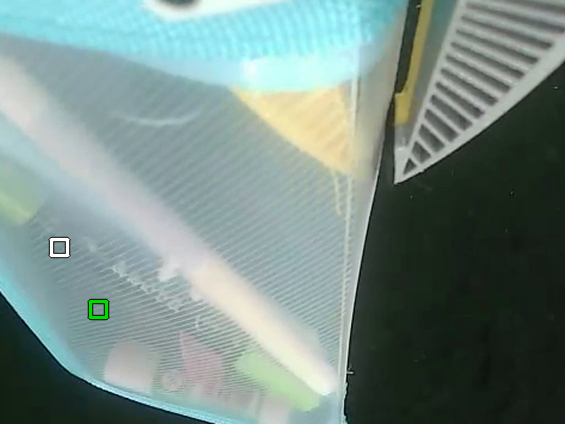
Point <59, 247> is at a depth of 0.230 m.
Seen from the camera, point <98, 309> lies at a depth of 0.238 m.
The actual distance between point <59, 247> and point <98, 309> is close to 0.031 m.
